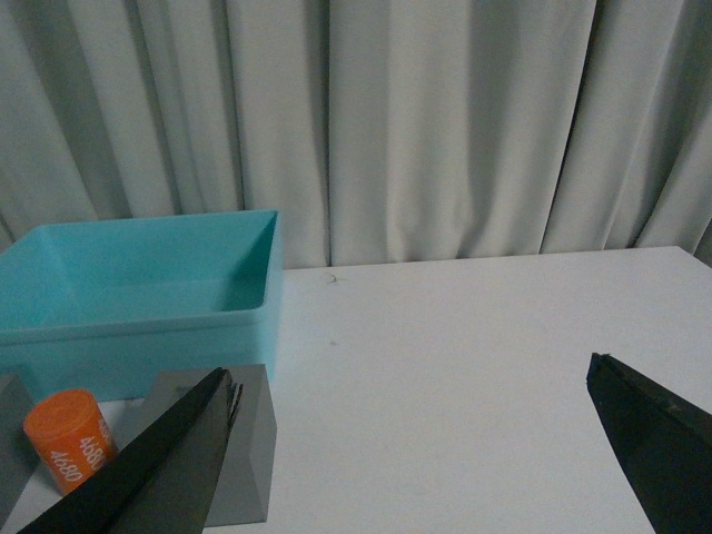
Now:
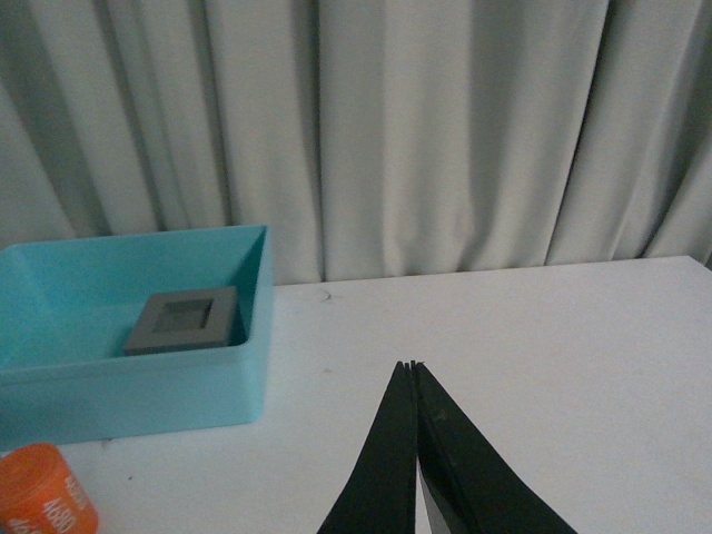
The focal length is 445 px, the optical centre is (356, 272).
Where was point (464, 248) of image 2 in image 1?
[463, 236]
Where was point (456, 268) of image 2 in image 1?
[456, 255]
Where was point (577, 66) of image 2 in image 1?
[568, 62]
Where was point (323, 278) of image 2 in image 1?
[329, 263]
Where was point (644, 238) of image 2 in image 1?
[635, 229]
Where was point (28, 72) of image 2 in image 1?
[61, 65]
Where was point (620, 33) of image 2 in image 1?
[607, 33]
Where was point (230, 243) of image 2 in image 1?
[243, 226]
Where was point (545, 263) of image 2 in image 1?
[540, 251]
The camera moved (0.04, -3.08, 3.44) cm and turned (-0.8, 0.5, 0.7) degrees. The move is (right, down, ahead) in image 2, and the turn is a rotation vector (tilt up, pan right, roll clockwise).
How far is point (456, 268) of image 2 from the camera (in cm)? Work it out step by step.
In image 1: (456, 255)
Lens distortion: small
Corrected for the turn = (456, 255) rotated by (0.8, -0.5, -0.7) degrees = (452, 248)
Disparity in y = 248 - 268 = -20 px
Pixels from centre = 248 - 272 = -24 px
Depth = (focal length * move down - pixels from centre * move ahead) / disparity = (445 * (-3.08) - (-24) * 3.44) / (-20) = (-1370.6 - (-82.56)) / (-20) = -1288.04 / (-20) = 64.4 cm
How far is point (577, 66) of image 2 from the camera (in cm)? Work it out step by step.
In image 1: (568, 62)
Lens distortion: small
Corrected for the turn = (568, 62) rotated by (0.8, -0.5, -0.7) degrees = (562, 53)
Disparity in x = 562 - 577 = -15 px
Pixels from centre = 562 - 356 = 206 px
Depth = (focal length * move right - pixels from centre * move ahead) / disparity = (445 * 0.04 - 206 * 3.44) / (-15) = (17.8 - 708.64) / (-15) = -690.84 / (-15) = 46.1 cm
